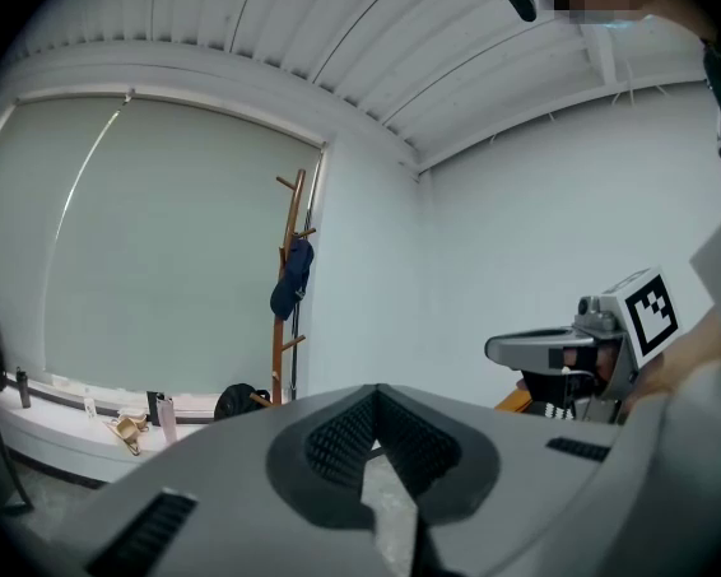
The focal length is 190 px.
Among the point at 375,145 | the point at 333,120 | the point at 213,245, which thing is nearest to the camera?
the point at 213,245

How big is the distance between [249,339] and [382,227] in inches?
46.57

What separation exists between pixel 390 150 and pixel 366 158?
0.943 feet

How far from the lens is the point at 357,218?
4.230ft

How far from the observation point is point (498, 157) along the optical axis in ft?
3.620

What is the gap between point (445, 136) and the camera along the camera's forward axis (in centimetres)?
134.2

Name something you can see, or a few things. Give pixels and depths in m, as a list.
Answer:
- cap [292, 278]: 0.571 m

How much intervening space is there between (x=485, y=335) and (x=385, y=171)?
4.837 ft

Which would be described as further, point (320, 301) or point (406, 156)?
point (406, 156)

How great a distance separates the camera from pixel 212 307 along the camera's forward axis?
37.54 inches

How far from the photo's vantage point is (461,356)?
121.9 centimetres

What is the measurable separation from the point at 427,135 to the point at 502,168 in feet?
2.362

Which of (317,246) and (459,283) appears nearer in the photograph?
(317,246)

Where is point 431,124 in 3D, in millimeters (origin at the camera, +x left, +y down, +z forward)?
(-566, -1384, 1266)

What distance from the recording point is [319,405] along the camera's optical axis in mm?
80

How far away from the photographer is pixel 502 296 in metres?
1.061

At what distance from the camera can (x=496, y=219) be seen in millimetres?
1124

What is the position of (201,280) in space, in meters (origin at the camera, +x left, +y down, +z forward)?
(0.892, -0.049, 0.922)
